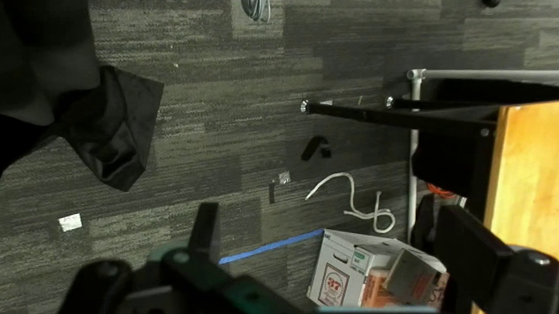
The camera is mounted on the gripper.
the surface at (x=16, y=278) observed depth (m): 1.28
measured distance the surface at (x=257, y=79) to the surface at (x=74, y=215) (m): 0.82
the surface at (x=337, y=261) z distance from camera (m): 1.78
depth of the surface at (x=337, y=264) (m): 1.78
